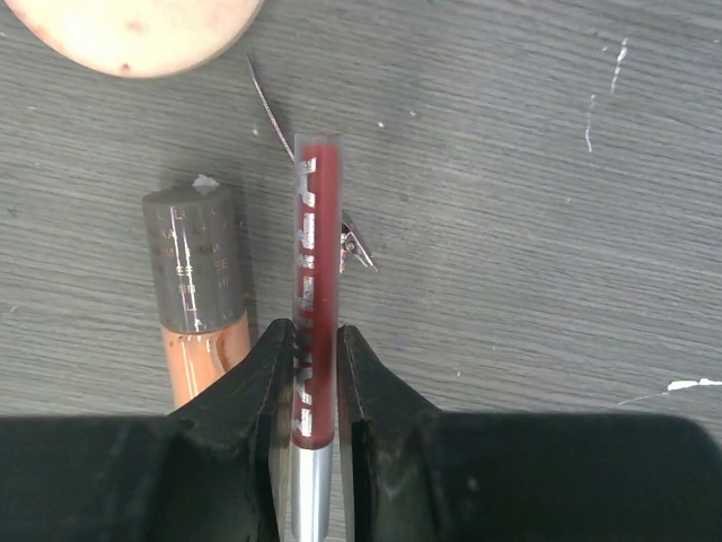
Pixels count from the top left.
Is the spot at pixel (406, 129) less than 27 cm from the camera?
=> Yes
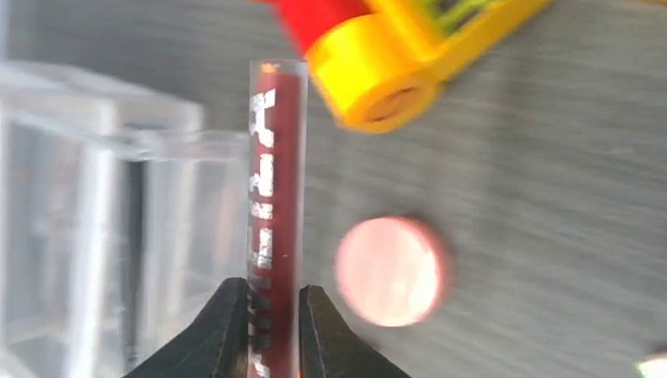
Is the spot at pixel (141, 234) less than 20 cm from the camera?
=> No
